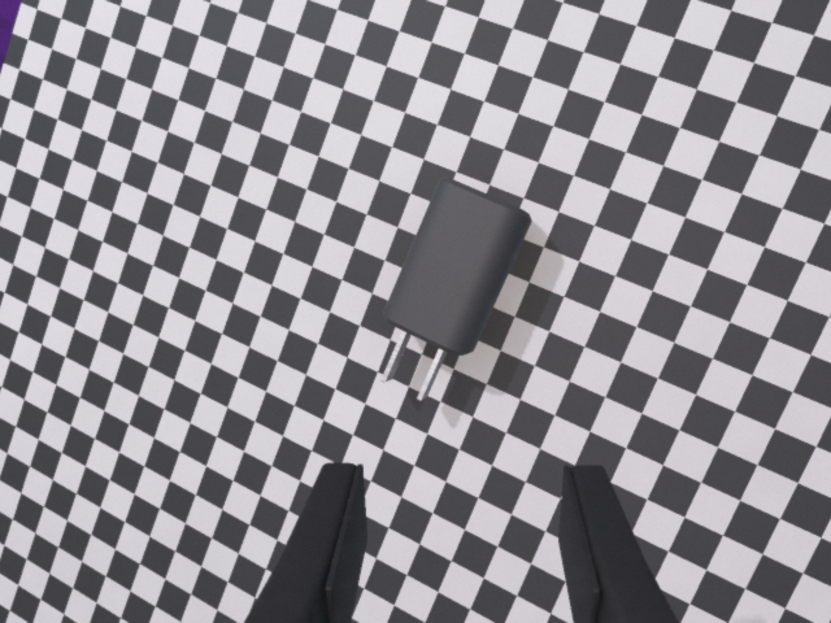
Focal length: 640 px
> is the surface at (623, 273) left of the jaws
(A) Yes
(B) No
(B)
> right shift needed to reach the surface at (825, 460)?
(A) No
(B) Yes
(B)
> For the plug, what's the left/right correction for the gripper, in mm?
3 mm to the left
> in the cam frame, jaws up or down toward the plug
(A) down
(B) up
(B)
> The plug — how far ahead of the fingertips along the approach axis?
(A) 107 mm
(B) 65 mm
(B)
